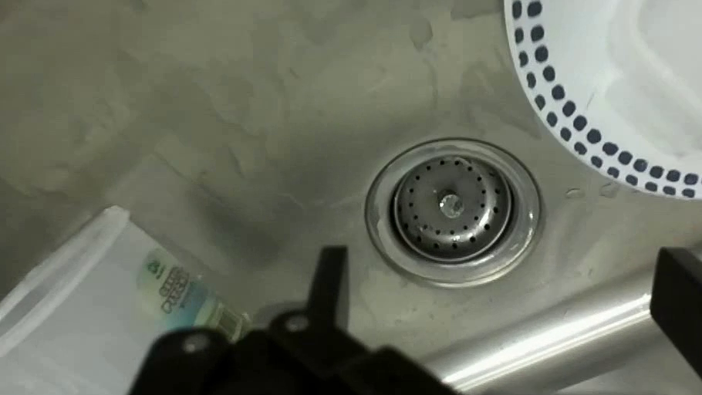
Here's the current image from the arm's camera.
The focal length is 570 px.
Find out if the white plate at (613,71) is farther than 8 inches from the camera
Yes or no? Yes.
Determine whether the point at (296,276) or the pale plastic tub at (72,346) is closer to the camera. Going with the pale plastic tub at (72,346).
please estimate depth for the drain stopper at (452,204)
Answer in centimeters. About 36.4 centimeters.
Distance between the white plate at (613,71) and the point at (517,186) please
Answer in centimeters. About 9.0 centimeters.
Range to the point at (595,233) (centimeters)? The camera is 36.5 centimeters from the point at (595,233).
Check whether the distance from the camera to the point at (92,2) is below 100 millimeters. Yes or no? No.
